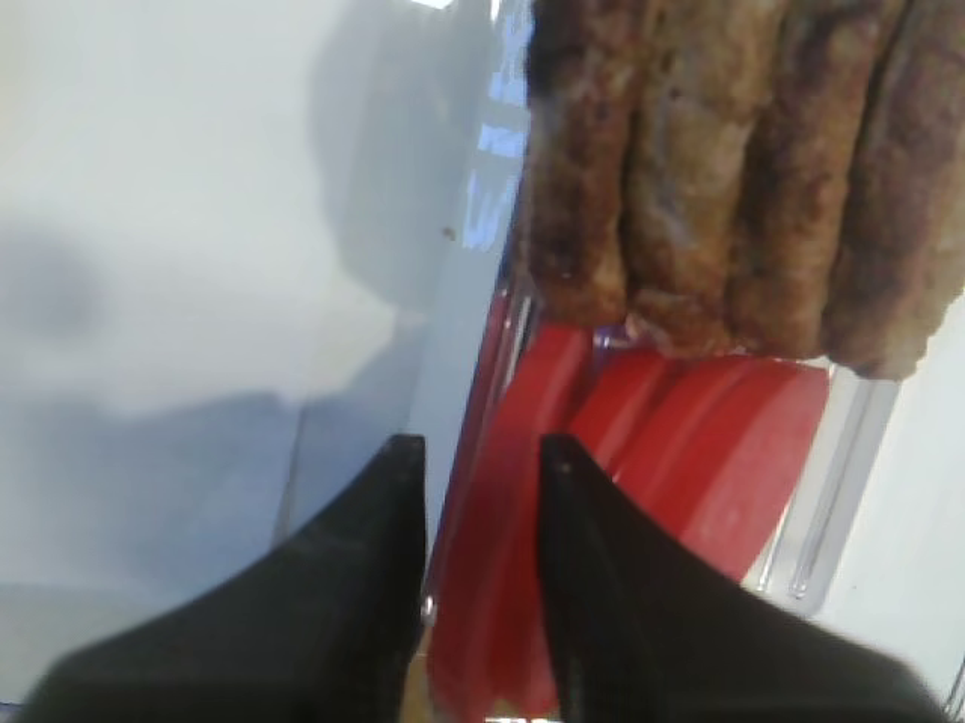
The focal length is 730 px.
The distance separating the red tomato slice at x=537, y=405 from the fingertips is 0.7 inches.
